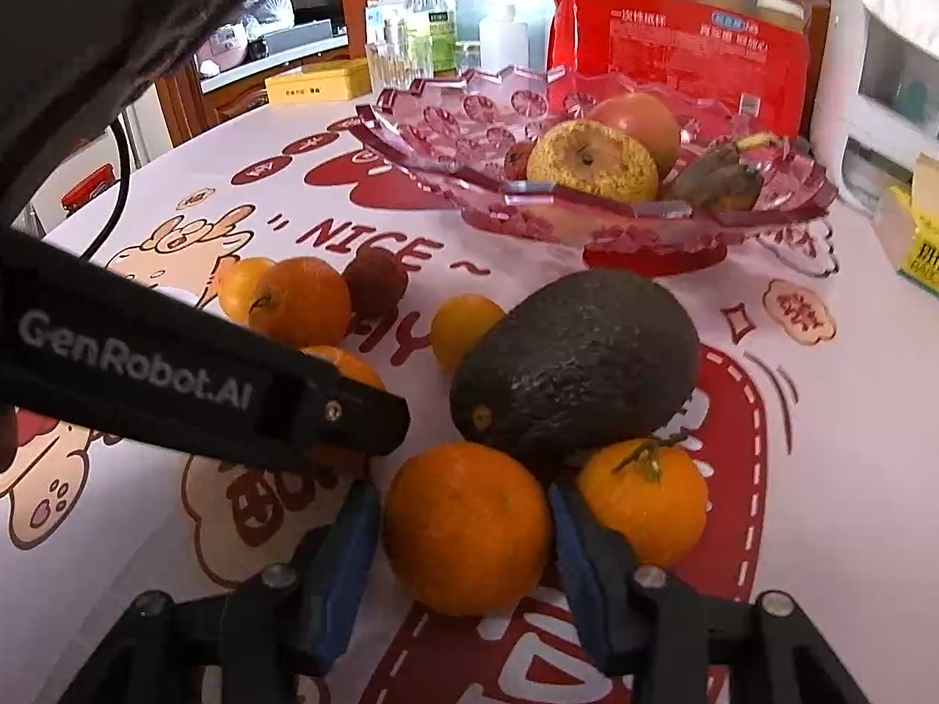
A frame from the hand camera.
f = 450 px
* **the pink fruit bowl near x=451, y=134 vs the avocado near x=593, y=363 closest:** The avocado.
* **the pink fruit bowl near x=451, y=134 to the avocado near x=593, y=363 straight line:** 231 mm.
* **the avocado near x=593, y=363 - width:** 50 mm.
